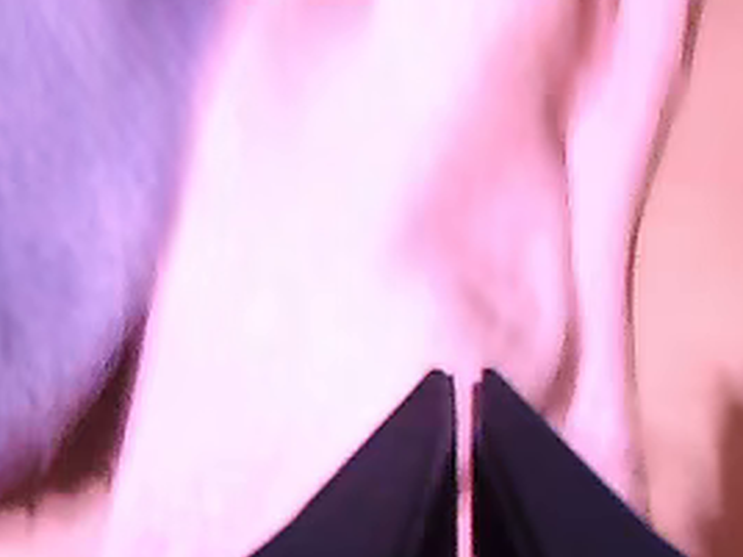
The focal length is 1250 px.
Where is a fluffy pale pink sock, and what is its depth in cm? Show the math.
Pixel: (458, 42)
Opposite edges: (186, 188), (627, 275)
Size in the image = √((627 − 186)² + (275 − 188)²) = 449 px
True size ≈ 9.7 cm
Distance from the camera = focal length × true size ÷ size in the image = 1250 × 9.7 ÷ 449 = 27.0 cm
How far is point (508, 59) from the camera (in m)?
0.257
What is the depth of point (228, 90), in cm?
26.7
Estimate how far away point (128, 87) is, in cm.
27.6
